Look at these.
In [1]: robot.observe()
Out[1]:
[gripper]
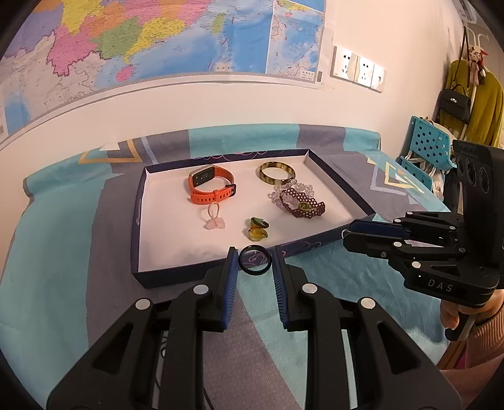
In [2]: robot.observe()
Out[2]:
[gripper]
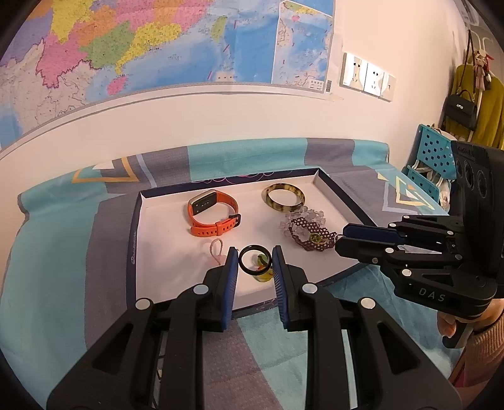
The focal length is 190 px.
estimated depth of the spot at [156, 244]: 208 millimeters.
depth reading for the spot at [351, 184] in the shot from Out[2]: 351 millimeters.
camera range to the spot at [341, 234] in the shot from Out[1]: 219 millimeters.
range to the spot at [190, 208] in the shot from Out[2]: 233 millimeters.
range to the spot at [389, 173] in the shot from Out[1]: 393 millimeters.
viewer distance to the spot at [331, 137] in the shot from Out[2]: 441 millimeters.
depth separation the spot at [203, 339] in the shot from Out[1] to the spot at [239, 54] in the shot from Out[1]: 158 millimeters.
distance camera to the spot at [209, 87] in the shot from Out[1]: 314 millimeters.
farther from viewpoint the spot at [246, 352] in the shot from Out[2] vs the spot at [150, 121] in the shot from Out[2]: The spot at [150, 121] in the shot from Out[2].
